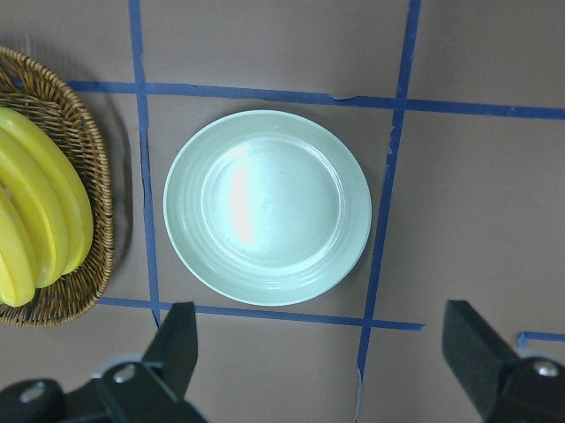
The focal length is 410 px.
Q: how far are the fingertips from the plate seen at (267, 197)? In centimetres, please. Answer in JSON. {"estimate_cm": 25.3}
